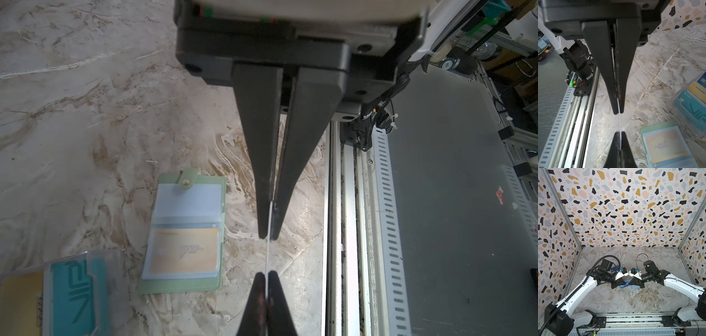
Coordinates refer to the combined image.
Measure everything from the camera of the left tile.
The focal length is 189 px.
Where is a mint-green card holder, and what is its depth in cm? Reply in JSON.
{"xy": [180, 286], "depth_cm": 25.1}
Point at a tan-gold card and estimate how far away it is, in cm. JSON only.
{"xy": [185, 253], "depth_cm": 26.3}
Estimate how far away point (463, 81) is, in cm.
61.5
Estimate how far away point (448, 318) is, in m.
0.312
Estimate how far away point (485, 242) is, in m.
0.388
